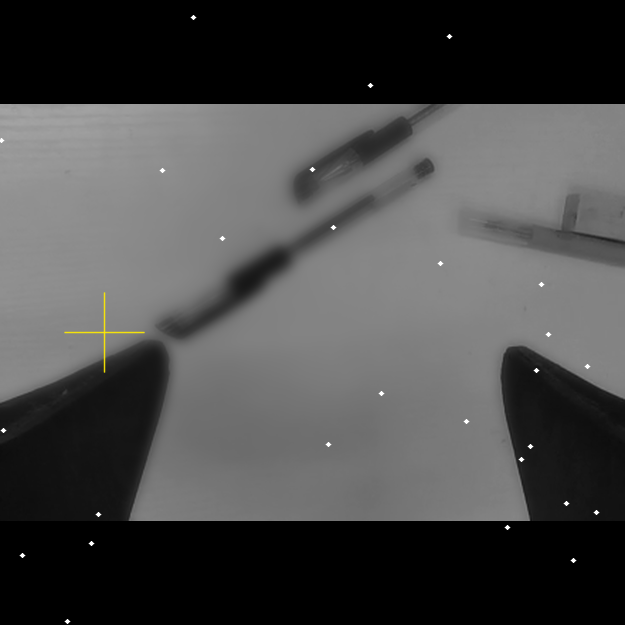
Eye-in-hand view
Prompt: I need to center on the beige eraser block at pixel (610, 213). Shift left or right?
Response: My answer: right.

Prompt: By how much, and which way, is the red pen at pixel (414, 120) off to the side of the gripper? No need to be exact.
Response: Around 3 cm to the right.

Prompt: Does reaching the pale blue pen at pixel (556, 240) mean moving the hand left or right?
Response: My answer: right.

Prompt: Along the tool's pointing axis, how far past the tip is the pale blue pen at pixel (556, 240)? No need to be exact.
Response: 12 cm along the approach axis.

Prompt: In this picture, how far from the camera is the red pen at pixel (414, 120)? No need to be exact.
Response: Looks like 27 cm.

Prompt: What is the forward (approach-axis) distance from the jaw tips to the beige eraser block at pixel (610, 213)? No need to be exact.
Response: I'd say 14 cm.

